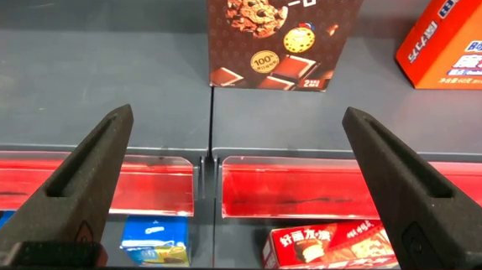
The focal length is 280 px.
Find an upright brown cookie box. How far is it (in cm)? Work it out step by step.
Pixel: (289, 27)
Edge pixels: (208, 31), (349, 31)
Size in the image = 349 - 208 = 141 px
Actual size: about 9.3 cm
Depth = focal length * actual size / size in the image = 280 * 9.3 / 141 = 18.5 cm
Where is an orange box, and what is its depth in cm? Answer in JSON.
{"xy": [448, 31], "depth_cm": 19.4}
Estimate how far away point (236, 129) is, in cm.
19.8
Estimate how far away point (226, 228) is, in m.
0.564
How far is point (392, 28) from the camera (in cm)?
27.9
